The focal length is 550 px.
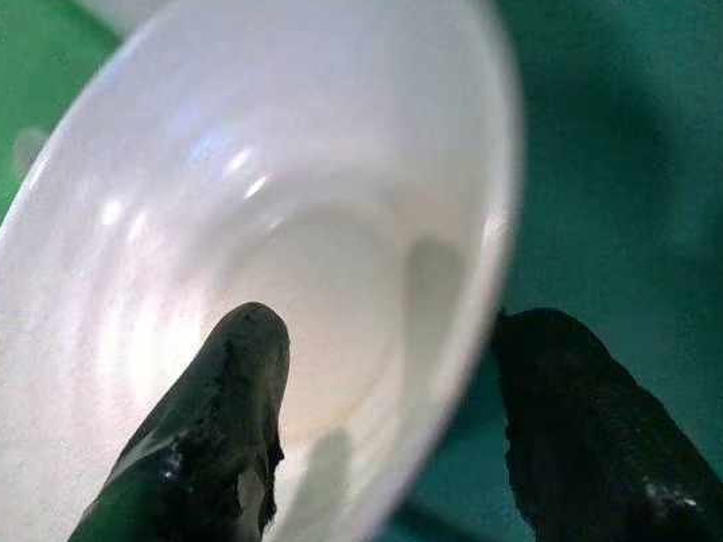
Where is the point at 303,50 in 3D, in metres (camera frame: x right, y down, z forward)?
(-0.017, -0.063, 0.156)

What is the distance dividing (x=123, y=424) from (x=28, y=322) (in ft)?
0.150

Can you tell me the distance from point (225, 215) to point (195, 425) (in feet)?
0.434

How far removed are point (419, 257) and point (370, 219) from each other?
2.5cm

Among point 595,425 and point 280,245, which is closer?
point 595,425

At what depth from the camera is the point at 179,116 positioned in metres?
0.178

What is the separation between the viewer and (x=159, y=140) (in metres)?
0.179

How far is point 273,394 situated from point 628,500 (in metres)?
0.051

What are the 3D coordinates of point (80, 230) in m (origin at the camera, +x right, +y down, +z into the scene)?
(-0.095, -0.014, 0.181)

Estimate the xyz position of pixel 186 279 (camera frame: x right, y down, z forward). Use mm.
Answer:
(-62, 3, 193)

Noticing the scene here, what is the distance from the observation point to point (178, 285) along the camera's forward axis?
192mm

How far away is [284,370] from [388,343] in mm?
48

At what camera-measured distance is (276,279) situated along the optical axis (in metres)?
0.175

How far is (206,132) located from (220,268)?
0.046 m

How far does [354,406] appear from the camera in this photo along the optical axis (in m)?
0.143

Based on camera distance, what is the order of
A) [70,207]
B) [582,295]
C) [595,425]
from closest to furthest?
1. [595,425]
2. [582,295]
3. [70,207]

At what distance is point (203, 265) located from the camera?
193 millimetres

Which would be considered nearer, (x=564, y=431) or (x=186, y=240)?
(x=564, y=431)

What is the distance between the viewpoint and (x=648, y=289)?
0.119m

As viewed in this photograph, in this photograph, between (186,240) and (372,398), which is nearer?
(372,398)

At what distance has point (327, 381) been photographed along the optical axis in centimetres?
15.1

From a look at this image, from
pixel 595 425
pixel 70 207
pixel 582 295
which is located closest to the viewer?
pixel 595 425

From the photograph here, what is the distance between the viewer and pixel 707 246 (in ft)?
0.381
